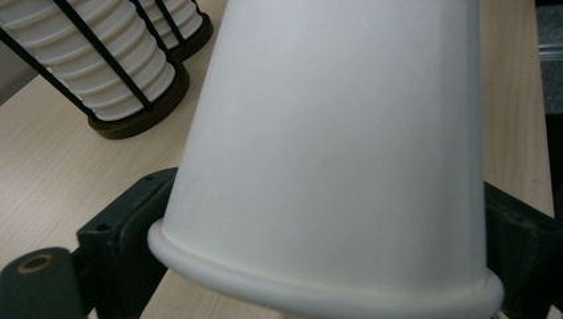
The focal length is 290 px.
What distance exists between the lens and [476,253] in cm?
6.1

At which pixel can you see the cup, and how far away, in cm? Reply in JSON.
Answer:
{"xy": [332, 145], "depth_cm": 5.7}

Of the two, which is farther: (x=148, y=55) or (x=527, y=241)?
(x=148, y=55)

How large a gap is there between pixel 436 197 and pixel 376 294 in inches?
0.87

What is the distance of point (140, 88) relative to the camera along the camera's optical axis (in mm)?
241

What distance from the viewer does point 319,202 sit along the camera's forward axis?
5.6 cm

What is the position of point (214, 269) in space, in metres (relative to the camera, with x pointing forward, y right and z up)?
(0.057, -0.013, -0.022)

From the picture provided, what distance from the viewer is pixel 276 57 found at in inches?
2.44

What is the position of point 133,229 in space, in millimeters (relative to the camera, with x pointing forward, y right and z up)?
(69, -36, -17)

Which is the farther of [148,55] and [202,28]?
[202,28]

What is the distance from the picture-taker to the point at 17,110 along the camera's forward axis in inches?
14.82

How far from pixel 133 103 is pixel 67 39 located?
0.063 metres

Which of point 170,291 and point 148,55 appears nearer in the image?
point 170,291

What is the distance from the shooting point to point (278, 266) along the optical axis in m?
0.055

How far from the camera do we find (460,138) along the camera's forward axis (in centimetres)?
6.0

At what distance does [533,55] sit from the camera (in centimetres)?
18.3

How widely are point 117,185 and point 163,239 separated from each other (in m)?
0.187

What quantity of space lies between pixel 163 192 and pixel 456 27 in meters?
0.083
